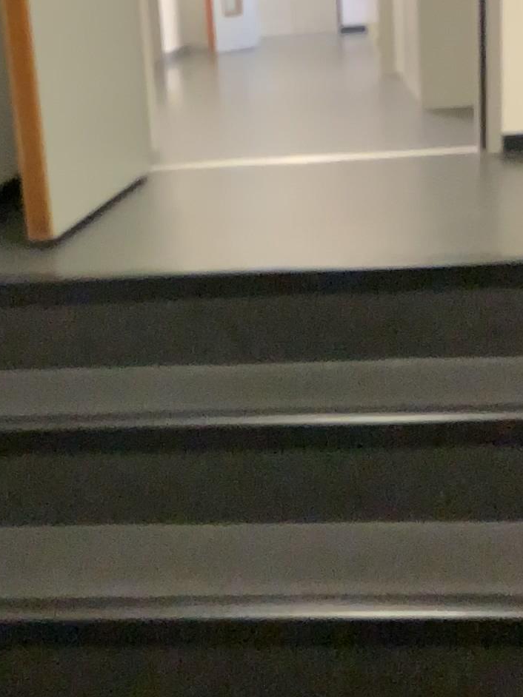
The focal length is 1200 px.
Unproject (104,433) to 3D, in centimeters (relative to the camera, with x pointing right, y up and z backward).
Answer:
(-24, -13, -183)

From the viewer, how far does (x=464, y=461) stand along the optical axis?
5.89 ft

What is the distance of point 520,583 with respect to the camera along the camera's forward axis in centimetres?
163

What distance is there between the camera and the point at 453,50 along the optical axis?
14.1 ft

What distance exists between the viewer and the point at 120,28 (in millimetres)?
2767

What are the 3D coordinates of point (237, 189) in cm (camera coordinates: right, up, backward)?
(-6, 38, -286)

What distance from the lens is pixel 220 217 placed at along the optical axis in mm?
2532

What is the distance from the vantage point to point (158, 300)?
204 cm

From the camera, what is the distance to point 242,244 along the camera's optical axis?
225 cm

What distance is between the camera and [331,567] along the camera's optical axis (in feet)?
5.60

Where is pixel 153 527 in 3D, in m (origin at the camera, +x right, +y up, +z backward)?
(-0.16, -0.27, -1.83)

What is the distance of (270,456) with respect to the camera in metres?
1.82
